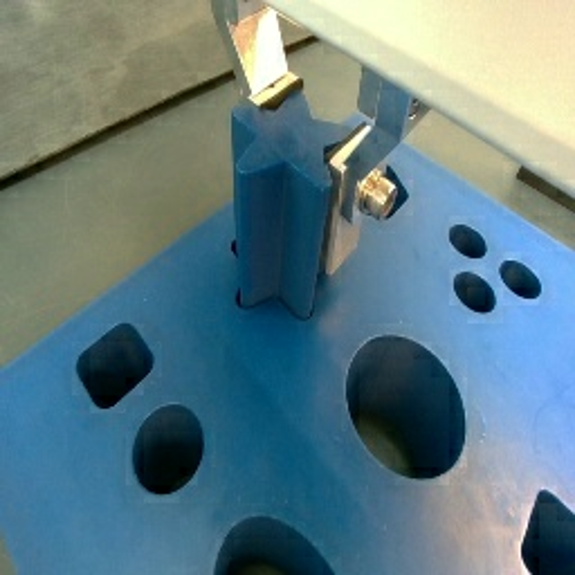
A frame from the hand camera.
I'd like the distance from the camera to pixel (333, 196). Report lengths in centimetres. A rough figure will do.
12
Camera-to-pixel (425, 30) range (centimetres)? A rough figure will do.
7
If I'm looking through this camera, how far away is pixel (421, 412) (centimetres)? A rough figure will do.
15
